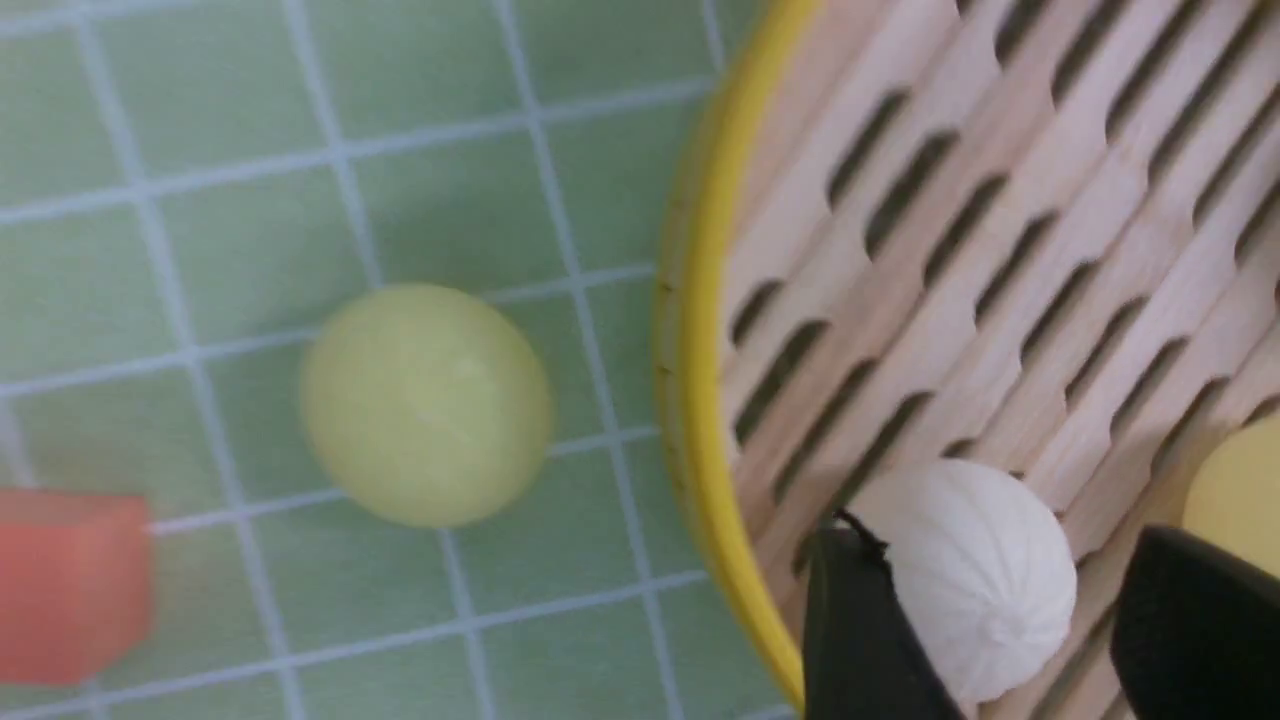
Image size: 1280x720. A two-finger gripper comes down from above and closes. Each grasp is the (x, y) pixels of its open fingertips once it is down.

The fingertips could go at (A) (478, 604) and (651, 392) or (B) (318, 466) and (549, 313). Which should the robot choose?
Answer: B

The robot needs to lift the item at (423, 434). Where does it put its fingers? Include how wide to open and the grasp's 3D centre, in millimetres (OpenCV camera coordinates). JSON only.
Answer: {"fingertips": [[321, 276], [553, 513]], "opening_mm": 78, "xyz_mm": [-48, 6, 214]}

